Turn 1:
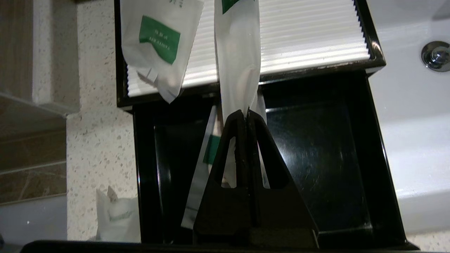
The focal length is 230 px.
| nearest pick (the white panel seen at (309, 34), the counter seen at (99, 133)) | The white panel |
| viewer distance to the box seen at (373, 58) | 174 mm |
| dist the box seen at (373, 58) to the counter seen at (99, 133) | 272 mm |
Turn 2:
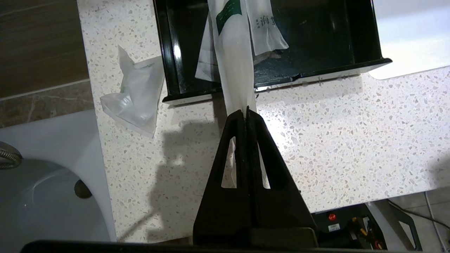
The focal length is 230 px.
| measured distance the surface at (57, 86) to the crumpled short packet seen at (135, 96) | 441 mm |
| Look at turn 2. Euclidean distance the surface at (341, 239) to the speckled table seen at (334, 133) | 819 mm |
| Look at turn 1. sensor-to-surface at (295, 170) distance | 215 mm |
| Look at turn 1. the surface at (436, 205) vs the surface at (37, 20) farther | The surface at (436, 205) |
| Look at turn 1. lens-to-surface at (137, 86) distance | 187 mm |
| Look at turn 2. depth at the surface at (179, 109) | 262 mm |
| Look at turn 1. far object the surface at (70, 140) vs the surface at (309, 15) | The surface at (70, 140) |
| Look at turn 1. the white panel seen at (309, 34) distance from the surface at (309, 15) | 18 mm |
